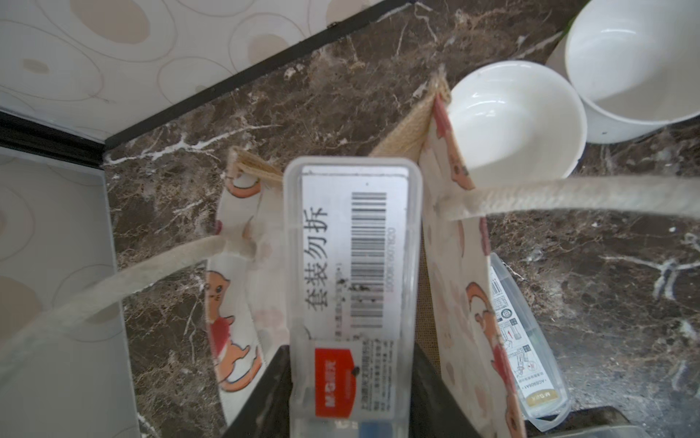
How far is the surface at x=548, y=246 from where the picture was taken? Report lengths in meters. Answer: 0.226 meters
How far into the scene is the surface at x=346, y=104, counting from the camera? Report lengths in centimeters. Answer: 28.0 centimeters
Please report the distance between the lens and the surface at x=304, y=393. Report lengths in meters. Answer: 0.079 meters
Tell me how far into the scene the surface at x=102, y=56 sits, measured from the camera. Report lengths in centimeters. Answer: 27.4 centimeters
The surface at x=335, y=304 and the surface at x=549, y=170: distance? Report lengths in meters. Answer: 0.217 meters
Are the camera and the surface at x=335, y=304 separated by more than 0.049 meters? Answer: yes
